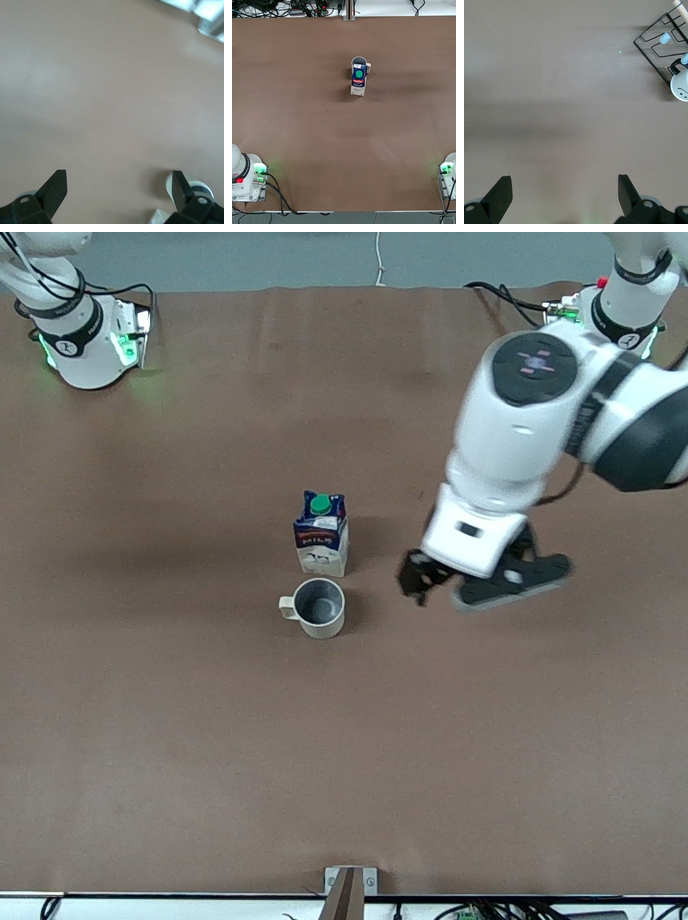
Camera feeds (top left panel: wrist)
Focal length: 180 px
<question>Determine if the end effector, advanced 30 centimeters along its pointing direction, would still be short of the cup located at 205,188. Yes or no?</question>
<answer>No</answer>
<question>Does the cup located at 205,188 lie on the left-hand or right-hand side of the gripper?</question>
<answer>Right</answer>
